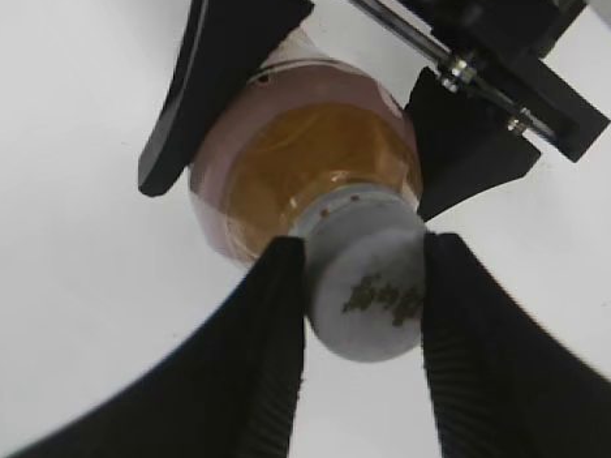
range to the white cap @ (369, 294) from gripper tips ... 3 mm
